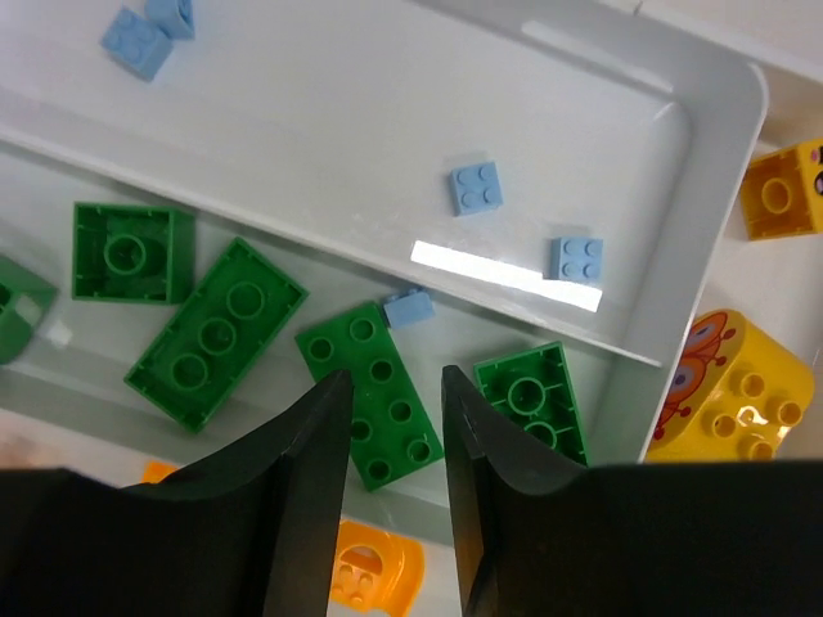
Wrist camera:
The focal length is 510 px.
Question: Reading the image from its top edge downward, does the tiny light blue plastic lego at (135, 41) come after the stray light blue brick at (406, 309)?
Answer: no

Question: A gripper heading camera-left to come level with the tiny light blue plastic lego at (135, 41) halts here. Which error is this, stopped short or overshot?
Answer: stopped short

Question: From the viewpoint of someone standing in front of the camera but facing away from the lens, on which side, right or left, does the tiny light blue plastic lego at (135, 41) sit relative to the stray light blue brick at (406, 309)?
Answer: left

